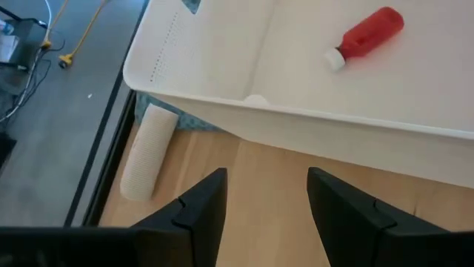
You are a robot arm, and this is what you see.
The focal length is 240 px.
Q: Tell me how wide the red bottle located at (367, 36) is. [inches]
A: About 1.5 inches.
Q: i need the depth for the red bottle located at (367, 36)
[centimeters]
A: About 32.2 centimeters.
